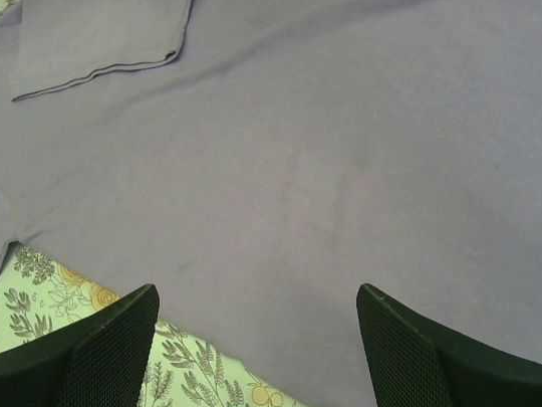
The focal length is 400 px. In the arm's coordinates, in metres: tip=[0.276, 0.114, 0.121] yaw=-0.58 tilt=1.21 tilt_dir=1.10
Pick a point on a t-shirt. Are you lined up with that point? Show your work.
T-shirt: at (325, 147)
Where the gripper would land if lowered vertically: (305, 325)
Error right in the picture ~ 0.018 m
Error up in the picture ~ 0.123 m
Picture right, in the arm's axes = (cos(yaw), sin(yaw)) = (cos(-0.58), sin(-0.58)) = (0.836, -0.548)
Picture up, in the arm's axes = (-sin(yaw), cos(yaw)) = (0.548, 0.836)
Move = error right * picture right + error up * picture up = 0.018 * (0.836, -0.548) + 0.123 * (0.548, 0.836) = (0.082, 0.093) m
Target = tip + move = (0.276, 0.114) + (0.082, 0.093) = (0.358, 0.207) m
Length of the move = sqrt(0.082**2 + 0.093**2) = 0.124 m
Lined up (within 0.02 m)? 0.124 >= 0.02, so no
